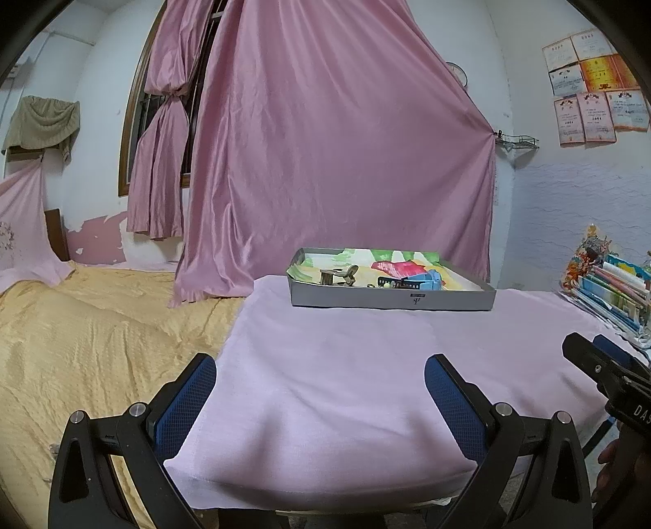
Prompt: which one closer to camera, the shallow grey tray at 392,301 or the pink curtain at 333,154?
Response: The shallow grey tray.

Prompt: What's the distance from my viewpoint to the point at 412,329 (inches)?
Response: 11.8 inches.

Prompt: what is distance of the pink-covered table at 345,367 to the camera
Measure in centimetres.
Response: 22.6 centimetres.

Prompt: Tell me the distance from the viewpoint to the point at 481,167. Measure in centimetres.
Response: 110.6 centimetres.

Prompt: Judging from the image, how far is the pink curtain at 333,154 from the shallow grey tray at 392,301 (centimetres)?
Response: 94.4 centimetres.

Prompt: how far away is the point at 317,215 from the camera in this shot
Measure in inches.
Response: 44.7 inches.

